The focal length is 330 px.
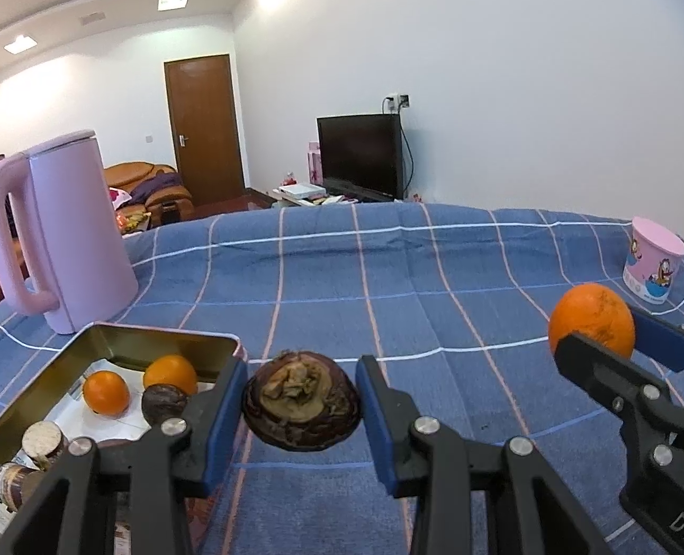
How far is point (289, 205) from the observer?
86.78 inches

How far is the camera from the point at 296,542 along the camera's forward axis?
0.12 metres

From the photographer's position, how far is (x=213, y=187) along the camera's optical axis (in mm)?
3921

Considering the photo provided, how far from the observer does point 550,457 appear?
0.14 meters

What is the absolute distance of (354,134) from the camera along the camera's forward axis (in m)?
1.71

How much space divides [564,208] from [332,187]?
144.5 cm

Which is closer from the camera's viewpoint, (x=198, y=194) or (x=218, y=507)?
(x=218, y=507)

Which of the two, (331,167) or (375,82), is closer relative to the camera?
(375,82)

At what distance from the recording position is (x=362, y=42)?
1.56 m

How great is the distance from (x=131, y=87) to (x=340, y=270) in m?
4.22

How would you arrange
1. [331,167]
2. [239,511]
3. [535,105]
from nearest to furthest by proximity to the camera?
[239,511]
[535,105]
[331,167]

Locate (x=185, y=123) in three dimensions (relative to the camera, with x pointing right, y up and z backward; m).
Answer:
(-1.919, 1.972, -3.400)

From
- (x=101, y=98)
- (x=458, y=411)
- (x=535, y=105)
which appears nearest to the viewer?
(x=458, y=411)

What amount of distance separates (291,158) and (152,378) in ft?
9.66

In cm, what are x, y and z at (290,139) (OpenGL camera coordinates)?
(-44.3, 127.0, -276.5)

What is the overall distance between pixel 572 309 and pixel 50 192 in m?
0.40

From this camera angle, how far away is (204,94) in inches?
133.66

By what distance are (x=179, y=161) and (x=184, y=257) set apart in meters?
3.93

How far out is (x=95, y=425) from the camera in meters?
0.16

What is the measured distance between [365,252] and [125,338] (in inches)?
10.08

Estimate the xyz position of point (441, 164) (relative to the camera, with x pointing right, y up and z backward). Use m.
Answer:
(0.492, 0.544, -1.455)

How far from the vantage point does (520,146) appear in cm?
106.2
